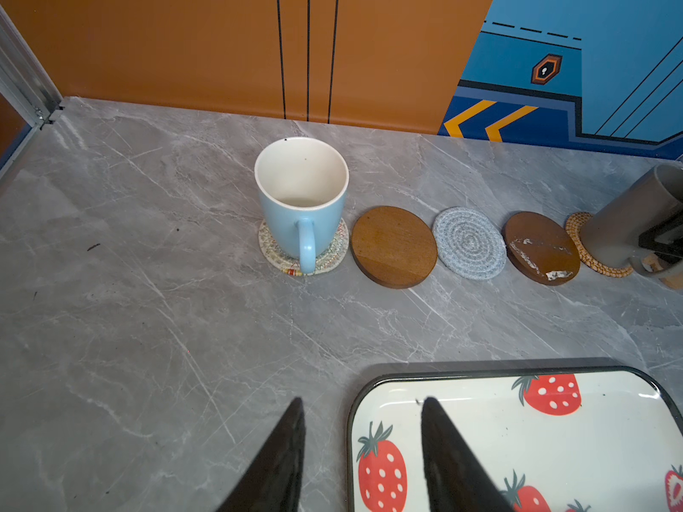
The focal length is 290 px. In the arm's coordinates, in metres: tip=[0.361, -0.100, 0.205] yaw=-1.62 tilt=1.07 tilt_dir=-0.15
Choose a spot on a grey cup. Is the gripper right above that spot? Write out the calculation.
Grey cup: at (630, 213)
Where the gripper would land: (321, 444)
Gap right in the image ≈ 0.361 m
Gap up in the image ≈ 0.222 m
Image right, in the arm's axes = (cos(yaw), sin(yaw)) = (cos(-1.62), sin(-1.62)) = (-0.049, -0.999)
Image up, in the arm's axes = (-sin(yaw), cos(yaw)) = (0.999, -0.049)
Move = gap right * image right + gap up * image up = 0.361 * (-0.049, -0.999) + 0.222 * (0.999, -0.049) = (0.204, -0.372) m
Goal = tip + move = (0.361, -0.100) + (0.204, -0.372) = (0.565, -0.472) m
Length of the move = sqrt(0.204^2 + (-0.372)^2) = 0.424 m
Lined up (within 0.02 m)? 0.424 >= 0.02, so no
